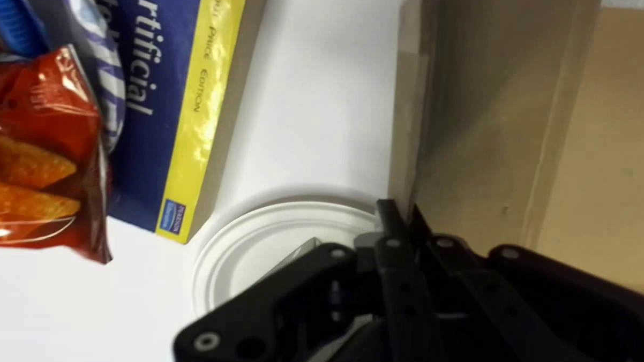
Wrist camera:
Input: which is nearer, the surface at [576, 357] or the surface at [104, 200]
Output: Pretty sure it's the surface at [576, 357].
Input: From this vantage point, how far off is the book seen at [148, 148]?
Output: 261mm.
Input: Of the white plate seen at [228, 239] and the surface at [13, 36], is the latter farther from the camera?
Output: no
Input: The surface at [259, 144] is how far from the camera?
Output: 297mm or so.
Input: the depth at the surface at [75, 257]?
Output: Estimated at 364mm.
